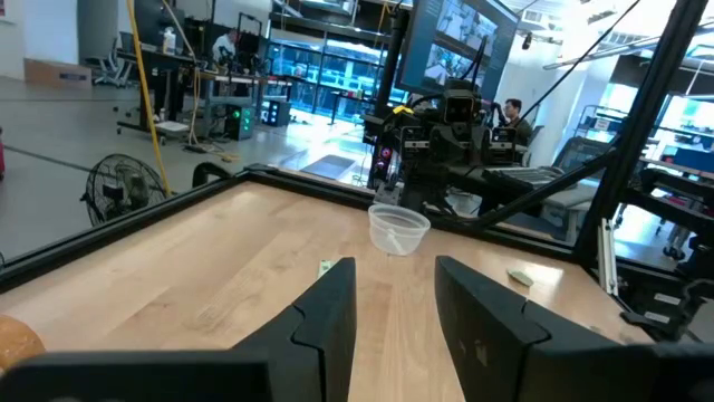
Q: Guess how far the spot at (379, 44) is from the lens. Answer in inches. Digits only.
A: 176.8
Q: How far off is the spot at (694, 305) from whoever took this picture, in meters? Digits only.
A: 0.675
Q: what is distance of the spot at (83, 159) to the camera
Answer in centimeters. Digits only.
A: 301.4
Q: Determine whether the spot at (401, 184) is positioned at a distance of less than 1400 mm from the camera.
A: yep
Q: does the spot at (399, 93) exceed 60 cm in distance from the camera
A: yep
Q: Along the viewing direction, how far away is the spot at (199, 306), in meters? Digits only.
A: 0.362
